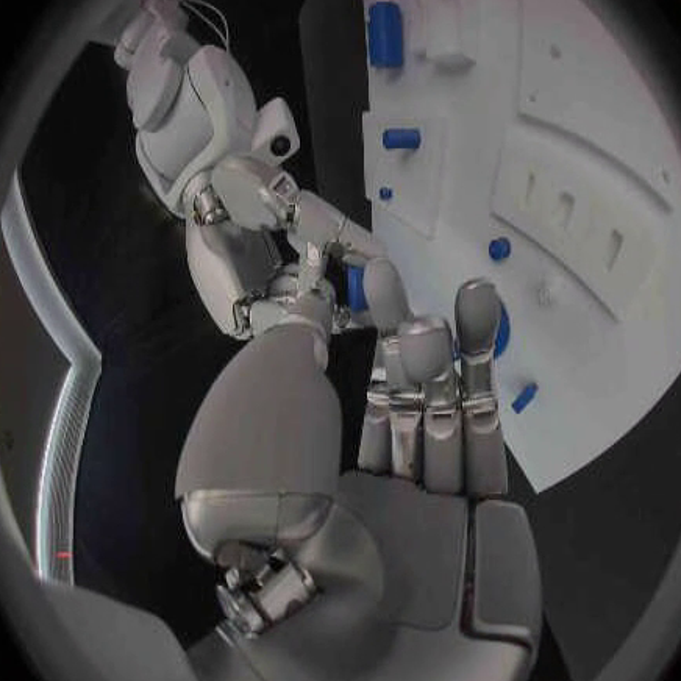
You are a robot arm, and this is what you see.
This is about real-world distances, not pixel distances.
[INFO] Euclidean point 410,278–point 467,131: 17.1 centimeters.
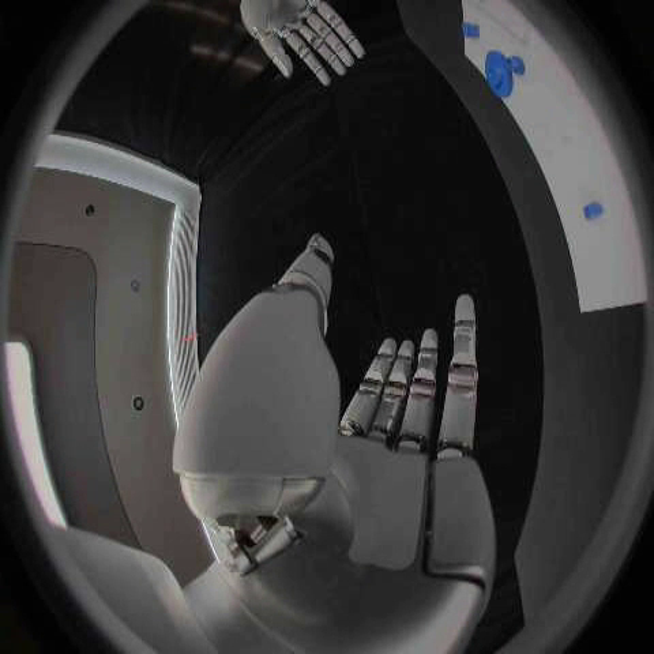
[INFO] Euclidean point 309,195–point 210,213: 96.2 centimeters.
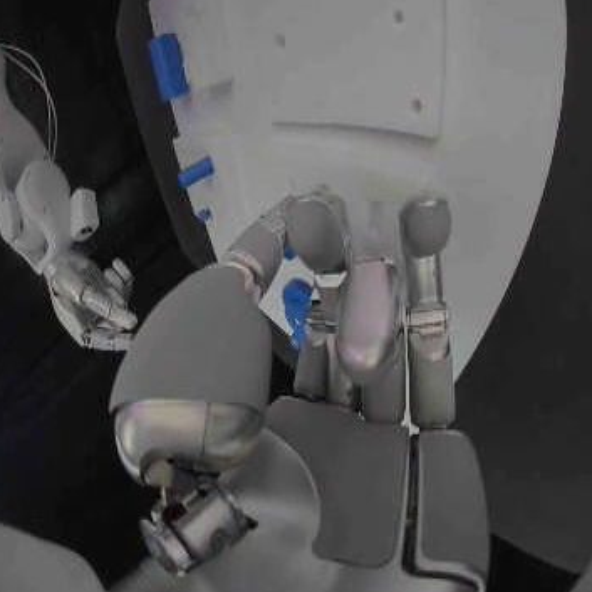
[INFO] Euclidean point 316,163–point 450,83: 8.2 centimeters.
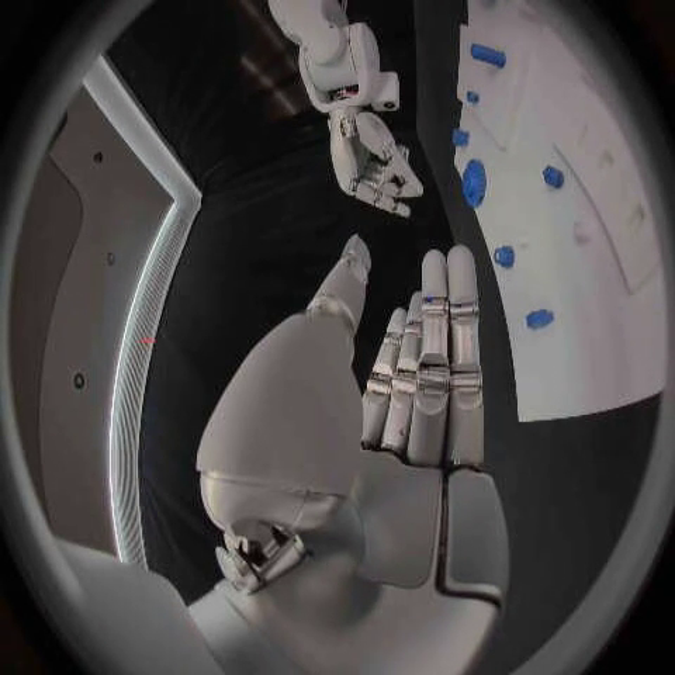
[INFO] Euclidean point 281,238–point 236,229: 38.1 centimeters.
